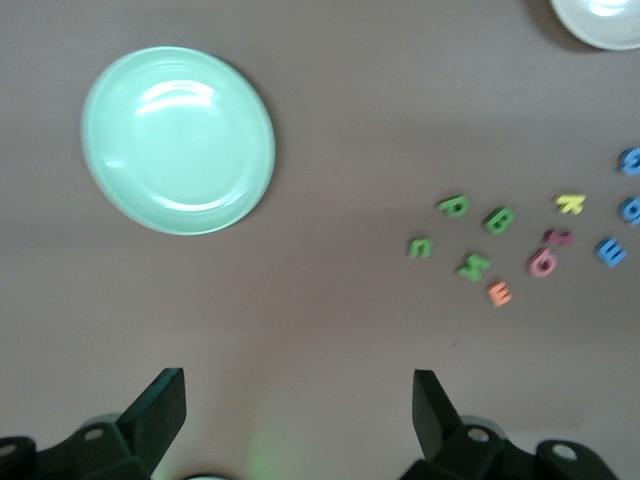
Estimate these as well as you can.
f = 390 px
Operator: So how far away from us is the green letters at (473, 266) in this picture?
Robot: ~50.9 cm
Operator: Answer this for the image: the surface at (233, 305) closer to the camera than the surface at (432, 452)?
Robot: nope
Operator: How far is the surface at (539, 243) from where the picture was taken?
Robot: ~51.2 cm
